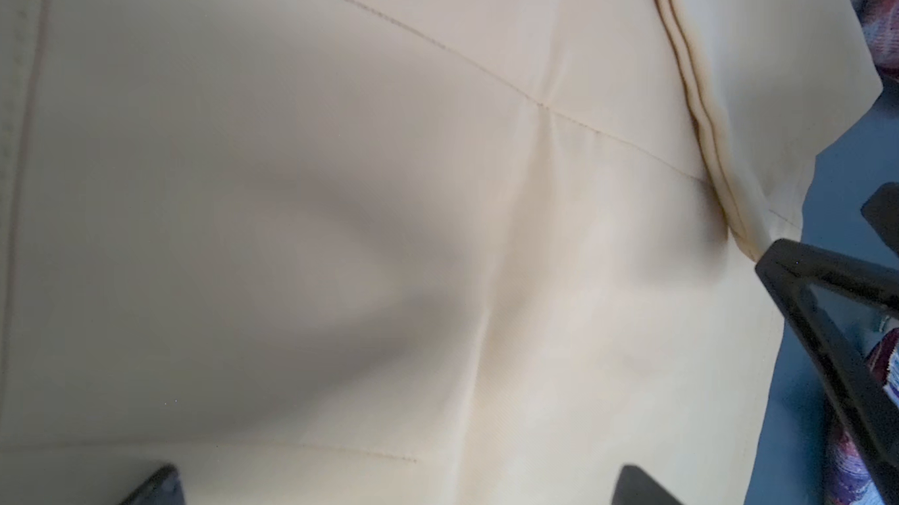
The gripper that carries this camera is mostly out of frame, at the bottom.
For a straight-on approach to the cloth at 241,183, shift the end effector 0.032 metres left and 0.056 metres up.
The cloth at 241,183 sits 0.096 metres from the camera.
